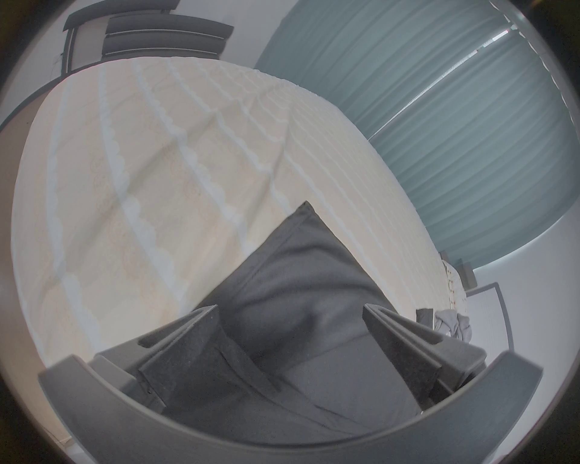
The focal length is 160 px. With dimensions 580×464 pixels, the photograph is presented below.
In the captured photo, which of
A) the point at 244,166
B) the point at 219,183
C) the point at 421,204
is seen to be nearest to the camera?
the point at 219,183

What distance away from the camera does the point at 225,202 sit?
151 mm

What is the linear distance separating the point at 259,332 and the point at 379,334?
0.088 metres

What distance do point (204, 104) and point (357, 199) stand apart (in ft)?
1.134

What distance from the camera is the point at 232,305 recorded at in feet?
0.372

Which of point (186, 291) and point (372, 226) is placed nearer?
point (186, 291)

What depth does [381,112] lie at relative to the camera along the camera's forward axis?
1.003 meters

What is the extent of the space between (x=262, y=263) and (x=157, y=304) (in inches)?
3.69

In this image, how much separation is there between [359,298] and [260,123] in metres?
0.328

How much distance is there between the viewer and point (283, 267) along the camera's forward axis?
0.497ft

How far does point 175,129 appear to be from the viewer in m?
0.144

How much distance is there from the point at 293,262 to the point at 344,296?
0.078m

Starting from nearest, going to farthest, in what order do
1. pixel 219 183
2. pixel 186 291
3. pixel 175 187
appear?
1. pixel 186 291
2. pixel 175 187
3. pixel 219 183

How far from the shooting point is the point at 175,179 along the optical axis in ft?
0.419

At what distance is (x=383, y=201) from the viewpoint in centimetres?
44.7

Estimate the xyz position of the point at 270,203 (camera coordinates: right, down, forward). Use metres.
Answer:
(-0.022, -0.034, 0.184)

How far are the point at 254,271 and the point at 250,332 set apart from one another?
0.167ft

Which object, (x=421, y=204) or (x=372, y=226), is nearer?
(x=372, y=226)

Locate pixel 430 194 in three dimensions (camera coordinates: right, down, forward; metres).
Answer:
(1.256, -0.340, 1.072)

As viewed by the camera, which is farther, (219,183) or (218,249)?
(219,183)

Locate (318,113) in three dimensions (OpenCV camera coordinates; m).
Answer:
(0.107, -0.442, 0.493)

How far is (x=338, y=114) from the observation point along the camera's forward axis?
0.756 metres

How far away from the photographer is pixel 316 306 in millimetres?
148
